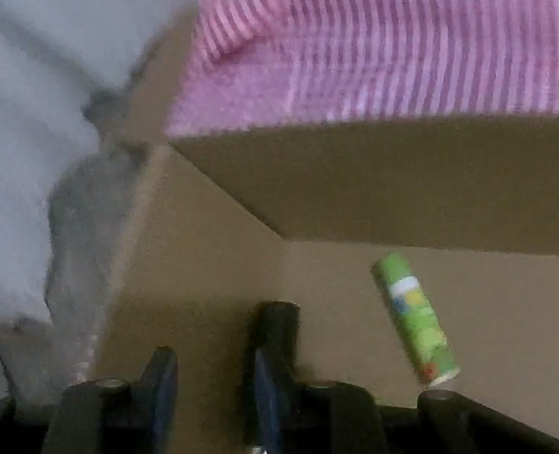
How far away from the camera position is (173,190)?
23.9cm

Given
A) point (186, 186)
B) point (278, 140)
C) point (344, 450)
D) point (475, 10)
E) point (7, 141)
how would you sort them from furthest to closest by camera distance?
point (7, 141) → point (475, 10) → point (186, 186) → point (278, 140) → point (344, 450)

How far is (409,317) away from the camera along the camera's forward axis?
0.24 meters

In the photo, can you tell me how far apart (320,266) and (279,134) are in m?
0.10

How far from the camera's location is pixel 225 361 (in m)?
0.26

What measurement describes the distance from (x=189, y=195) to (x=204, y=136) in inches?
1.40

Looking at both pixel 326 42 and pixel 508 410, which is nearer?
pixel 508 410

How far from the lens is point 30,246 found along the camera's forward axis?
109.4 centimetres

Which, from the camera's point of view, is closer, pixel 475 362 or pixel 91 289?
pixel 475 362

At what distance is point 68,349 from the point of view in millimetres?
1007

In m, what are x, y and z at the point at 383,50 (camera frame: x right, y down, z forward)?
(0.067, -0.109, 0.323)

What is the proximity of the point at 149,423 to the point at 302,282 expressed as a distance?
200 mm

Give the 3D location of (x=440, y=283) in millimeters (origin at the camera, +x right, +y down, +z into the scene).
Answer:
(78, 27, 251)

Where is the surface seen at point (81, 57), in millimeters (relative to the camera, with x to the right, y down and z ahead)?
(-438, -386, 1120)

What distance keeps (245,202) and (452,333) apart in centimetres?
12.0

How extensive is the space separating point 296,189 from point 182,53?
73.2cm

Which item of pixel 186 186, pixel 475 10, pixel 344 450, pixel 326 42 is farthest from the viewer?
pixel 326 42

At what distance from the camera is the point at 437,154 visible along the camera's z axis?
190 mm

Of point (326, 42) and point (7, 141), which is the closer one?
point (326, 42)

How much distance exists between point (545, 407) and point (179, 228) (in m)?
0.18

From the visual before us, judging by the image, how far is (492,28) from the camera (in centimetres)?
28.4

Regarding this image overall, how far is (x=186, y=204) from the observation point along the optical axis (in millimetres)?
245

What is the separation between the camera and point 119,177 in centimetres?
112.4
